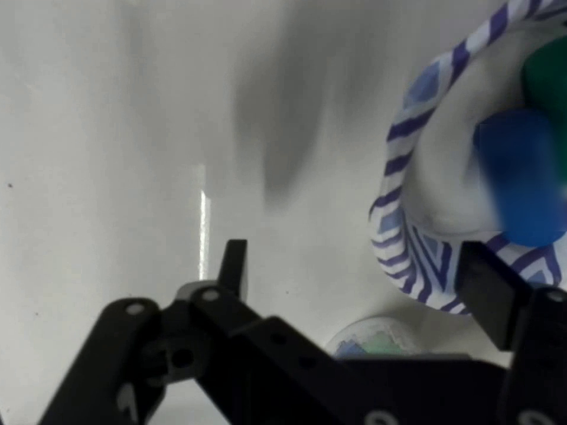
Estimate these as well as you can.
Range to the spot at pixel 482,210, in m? 0.225 m
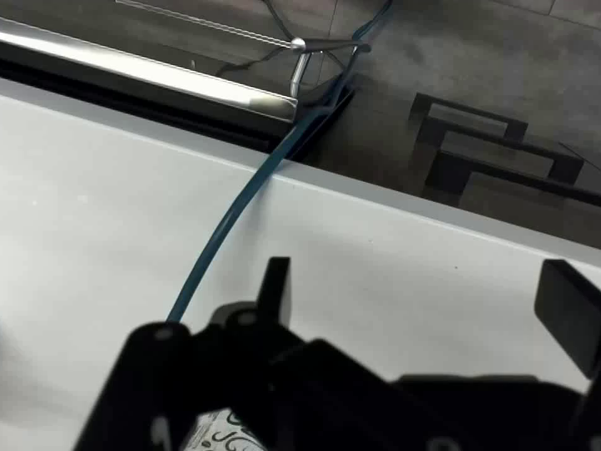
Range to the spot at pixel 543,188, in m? 1.032 m
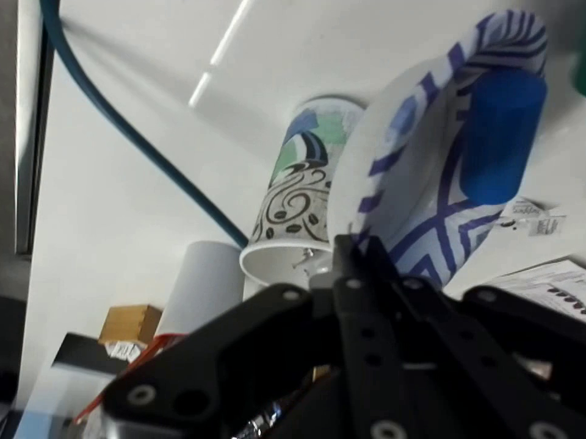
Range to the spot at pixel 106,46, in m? 0.287 m
